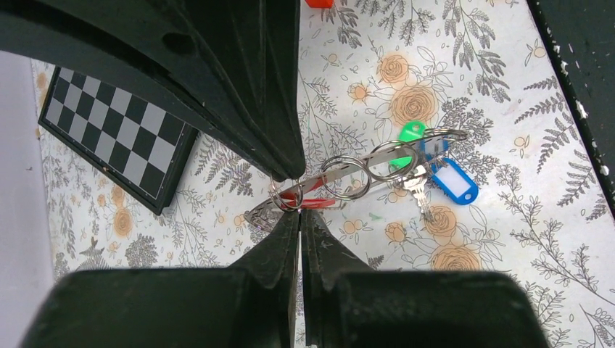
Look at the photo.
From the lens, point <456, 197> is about 26 cm away.
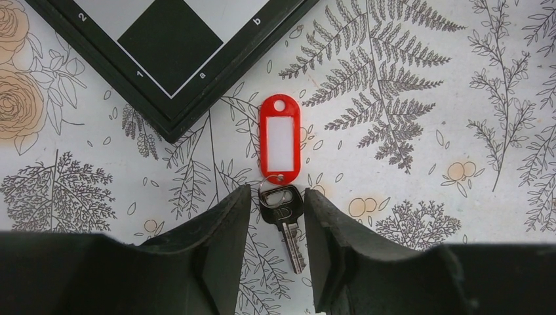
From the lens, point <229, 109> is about 15 cm away.
